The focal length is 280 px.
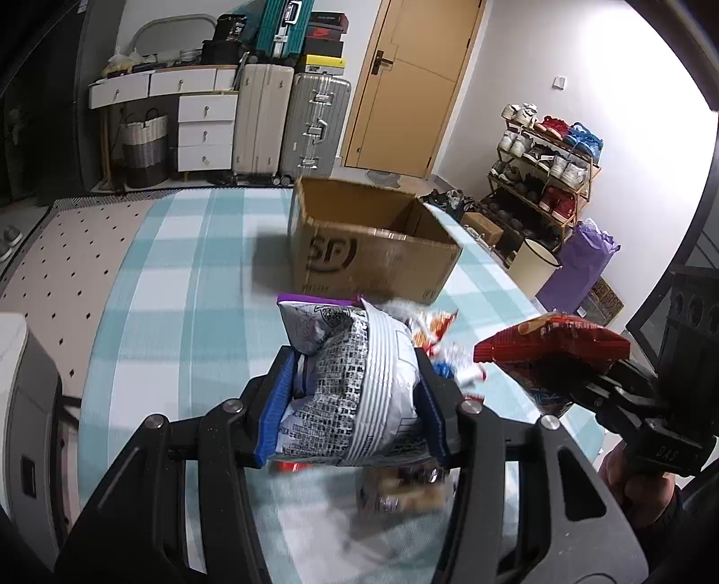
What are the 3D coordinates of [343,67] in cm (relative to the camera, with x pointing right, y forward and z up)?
(-5.2, 132.6, 132.2)

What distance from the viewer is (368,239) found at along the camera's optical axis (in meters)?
0.285

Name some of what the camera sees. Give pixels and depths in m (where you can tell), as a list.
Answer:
- white bin (535, 265): 1.141 m
- shoe rack (544, 170): 1.183 m
- perforated beige mat (68, 269)
- blue-and-white checked cloth (180, 314): 0.267 m

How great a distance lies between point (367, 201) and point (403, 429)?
37.6cm

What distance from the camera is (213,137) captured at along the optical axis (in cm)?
128.3

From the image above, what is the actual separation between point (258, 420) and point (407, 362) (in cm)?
5.4

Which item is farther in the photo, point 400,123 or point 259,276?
point 400,123

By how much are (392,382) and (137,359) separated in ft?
0.863

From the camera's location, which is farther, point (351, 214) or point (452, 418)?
point (351, 214)

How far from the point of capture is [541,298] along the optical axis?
1313 millimetres

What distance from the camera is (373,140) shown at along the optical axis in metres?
2.066

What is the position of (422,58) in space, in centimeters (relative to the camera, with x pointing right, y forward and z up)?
(56.3, 163.0, 179.9)

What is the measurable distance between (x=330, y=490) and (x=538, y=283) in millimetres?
1405

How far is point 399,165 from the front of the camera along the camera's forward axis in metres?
2.294

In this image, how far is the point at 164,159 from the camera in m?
1.301

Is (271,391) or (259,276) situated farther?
(259,276)

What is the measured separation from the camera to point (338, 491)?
178 millimetres

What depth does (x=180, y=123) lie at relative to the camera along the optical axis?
114.1 centimetres
